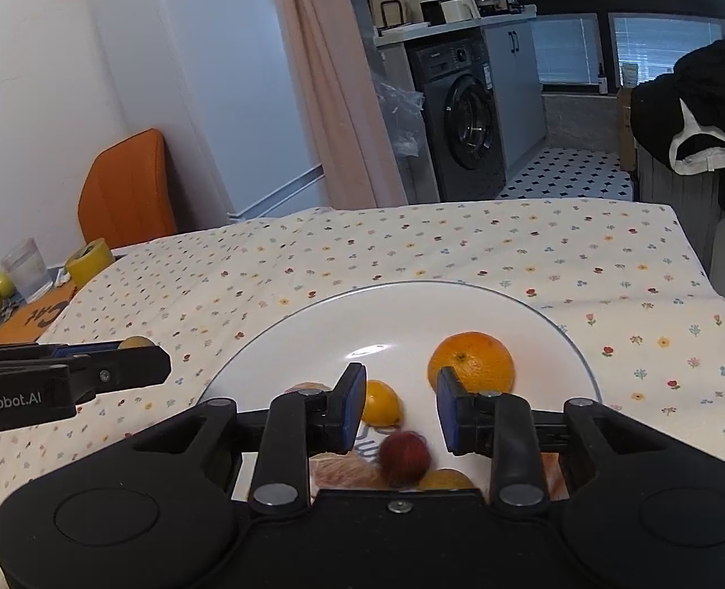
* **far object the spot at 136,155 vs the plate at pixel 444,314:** The spot at 136,155
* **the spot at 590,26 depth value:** 1.824 m
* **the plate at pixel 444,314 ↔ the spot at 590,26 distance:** 2.587 m
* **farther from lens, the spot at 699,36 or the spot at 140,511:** The spot at 699,36
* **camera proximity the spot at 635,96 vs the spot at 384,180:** The spot at 635,96
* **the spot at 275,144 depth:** 1.082 m
